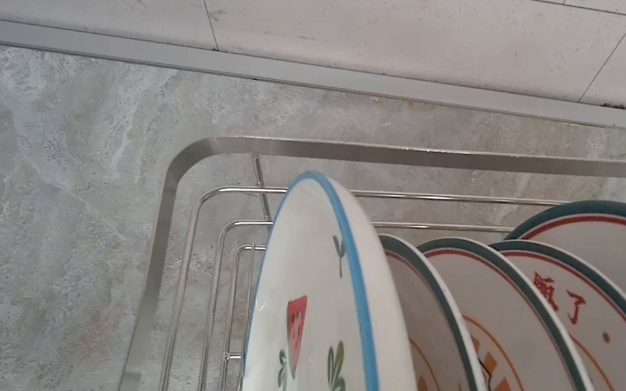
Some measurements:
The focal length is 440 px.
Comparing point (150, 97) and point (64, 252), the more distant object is point (150, 97).
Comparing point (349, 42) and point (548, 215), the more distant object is point (349, 42).
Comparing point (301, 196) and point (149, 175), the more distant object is point (149, 175).
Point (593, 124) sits 36cm from the camera.
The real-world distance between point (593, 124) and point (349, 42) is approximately 23cm.
